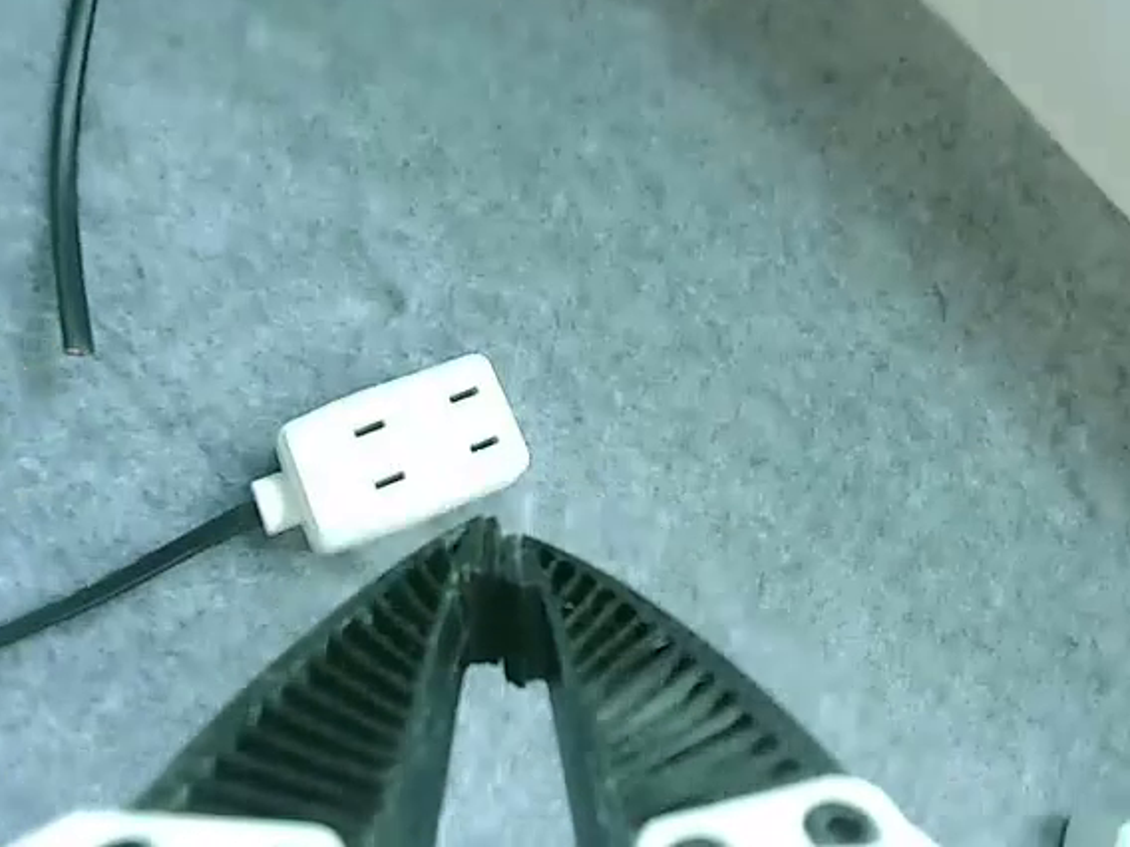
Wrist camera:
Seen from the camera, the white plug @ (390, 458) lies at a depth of 19.0 cm.
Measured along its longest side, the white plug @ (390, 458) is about 5.7 cm.
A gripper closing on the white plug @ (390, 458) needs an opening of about 3.1 cm.
